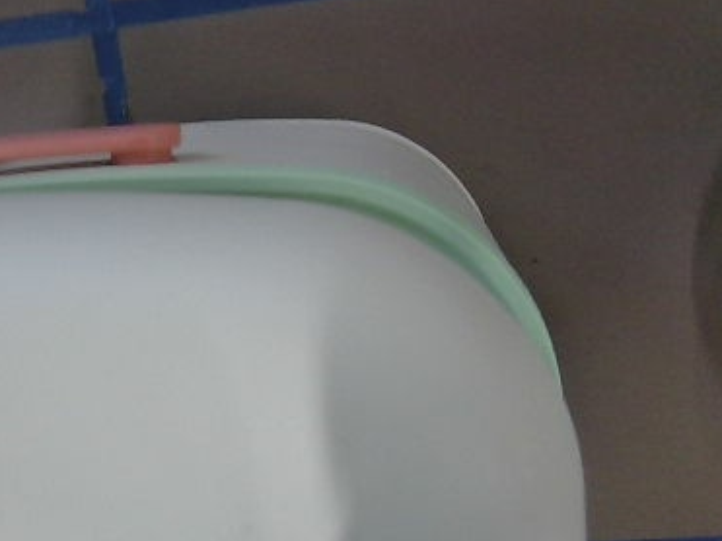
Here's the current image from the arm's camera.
Q: Which of the spot at pixel <242, 434> and the spot at pixel <602, 195> is at the front, depth-wise?
a) the spot at pixel <242, 434>
b) the spot at pixel <602, 195>
A: a)
Q: please estimate depth for the spot at pixel <536, 489>
a) 11.8 centimetres
b) 17.9 centimetres
c) 27.1 centimetres
d) 7.8 centimetres
A: b)
Q: What depth would a depth sensor at the camera report for the spot at pixel <84, 67>?
a) 56.2 centimetres
b) 33.8 centimetres
A: b)
Q: is the camera less than 42 centimetres away from the spot at pixel <199, 224>
a) Yes
b) No
A: a)
Q: I'd like to know the distance between the spot at pixel <604, 197> and the spot at pixel <199, 224>.
a) 20.9 centimetres
b) 36.8 centimetres
c) 114.2 centimetres
d) 64.8 centimetres
A: a)
Q: Depth of the spot at pixel <47, 67> from the viewer?
a) 8.2 centimetres
b) 16.6 centimetres
c) 33.8 centimetres
A: c)
Q: If you stretched a string from the spot at pixel <84, 67> straight to the spot at pixel <242, 434>, how long would it be?
a) 31.5 centimetres
b) 14.9 centimetres
c) 45.7 centimetres
d) 21.7 centimetres
A: d)
Q: Give me the depth of the spot at pixel <604, 197>.
a) 34.4 centimetres
b) 50.8 centimetres
A: a)
